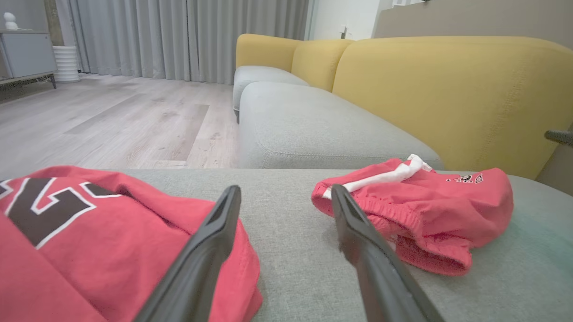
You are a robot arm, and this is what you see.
The distance of the shorts at pixel [435, 206] from the yellow backrest at pixel [454, 87] is about 68.6 cm.
The image puts the shorts at pixel [435, 206] at a depth of 19.3 cm.
The real-world distance between point [59, 125] and point [489, 83] is approximately 204.8 cm.
The distance separating point [214, 174] and point [514, 83] is roughly 74.1 cm.
